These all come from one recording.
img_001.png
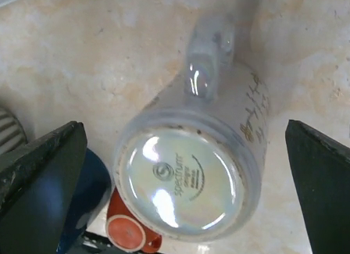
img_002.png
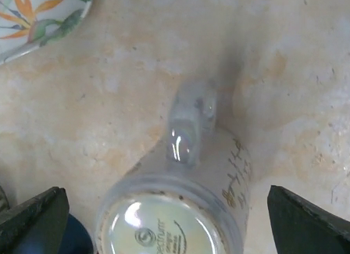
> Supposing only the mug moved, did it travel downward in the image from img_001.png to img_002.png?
yes
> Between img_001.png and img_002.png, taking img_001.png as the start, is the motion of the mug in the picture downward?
yes
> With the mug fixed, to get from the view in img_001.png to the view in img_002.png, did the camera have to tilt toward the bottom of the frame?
no
